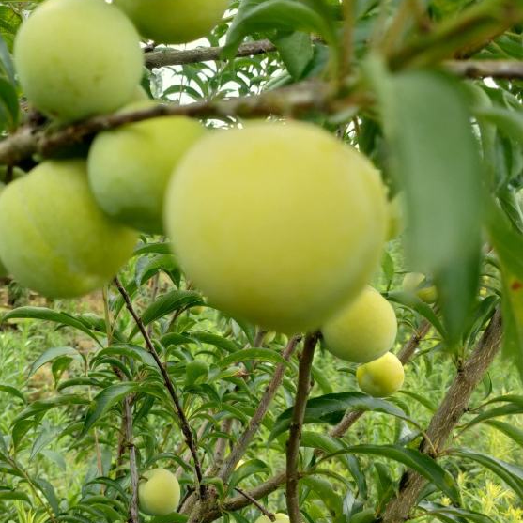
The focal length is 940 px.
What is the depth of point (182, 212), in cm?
22.1
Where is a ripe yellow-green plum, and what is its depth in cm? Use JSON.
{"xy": [277, 222], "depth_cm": 21.4}
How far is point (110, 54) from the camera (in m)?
0.259
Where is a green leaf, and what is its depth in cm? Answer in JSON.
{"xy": [437, 183], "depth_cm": 19.1}
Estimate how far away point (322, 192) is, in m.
0.215
